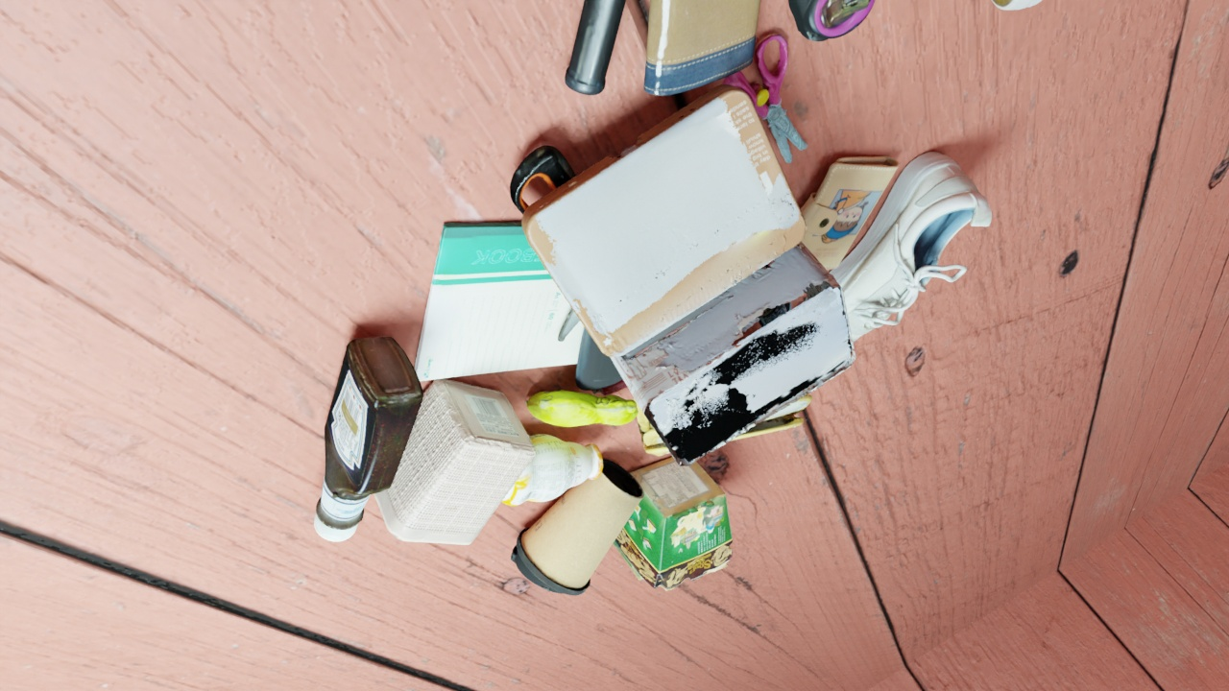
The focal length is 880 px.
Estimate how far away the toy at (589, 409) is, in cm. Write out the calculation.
Edge pixels: (527, 408), (638, 409)
Actual size ~ 9.9 cm
Size in the image = sqrt((638 - 527)**2 + (409 - 408)**2) = 111 px
Depth = focal length * actual size / size in the image = 880 * 9.9 / 111 = 78.5 cm
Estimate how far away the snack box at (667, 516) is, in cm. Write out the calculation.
Edge pixels: (669, 457), (668, 590)
Actual size ~ 14.8 cm
Size in the image = sqrt((669 - 668)**2 + (590 - 457)**2) = 133 px
Depth = focal length * actual size / size in the image = 880 * 14.8 / 133 = 97.9 cm
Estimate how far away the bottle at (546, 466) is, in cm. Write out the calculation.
Edge pixels: (503, 503), (600, 451)
Actual size ~ 10.4 cm
Size in the image = sqrt((600 - 503)**2 + (503 - 451)**2) = 110 px
Depth = focal length * actual size / size in the image = 880 * 10.4 / 110 = 83.2 cm
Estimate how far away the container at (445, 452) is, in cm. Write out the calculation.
Edge pixels: (492, 389), (419, 542)
Actual size ~ 14.3 cm
Size in the image = sqrt((492 - 419)**2 + (542 - 389)**2) = 170 px
Depth = focal length * actual size / size in the image = 880 * 14.3 / 170 = 74.0 cm
